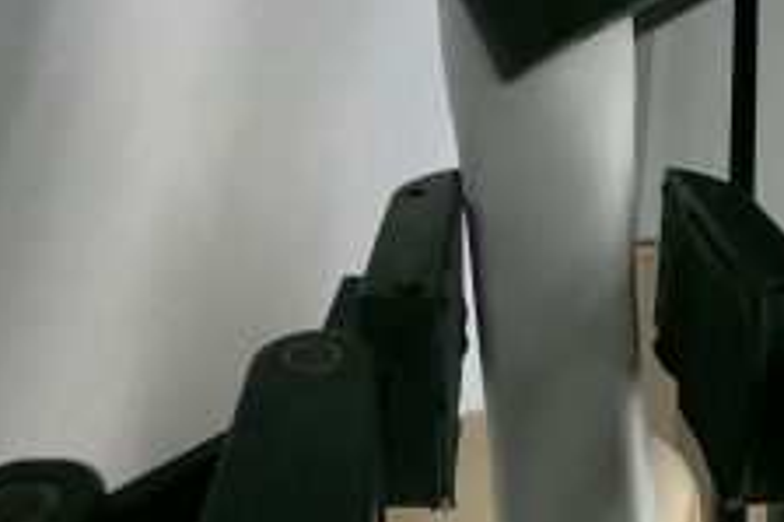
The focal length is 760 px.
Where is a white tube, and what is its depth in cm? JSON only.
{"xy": [544, 124], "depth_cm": 8.7}
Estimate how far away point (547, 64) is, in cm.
8.0
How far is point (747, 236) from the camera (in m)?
0.082
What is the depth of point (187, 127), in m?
0.158
